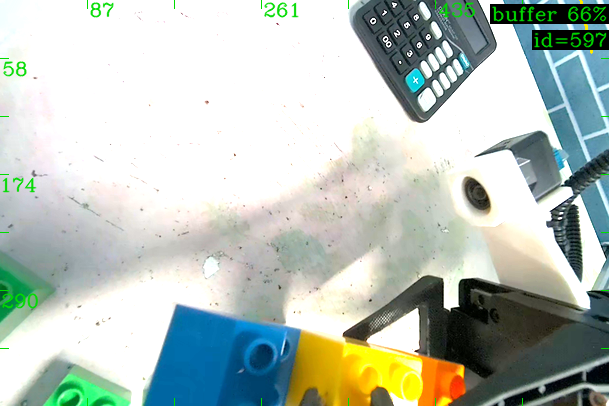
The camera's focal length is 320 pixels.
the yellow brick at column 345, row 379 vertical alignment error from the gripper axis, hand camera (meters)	0.007 up
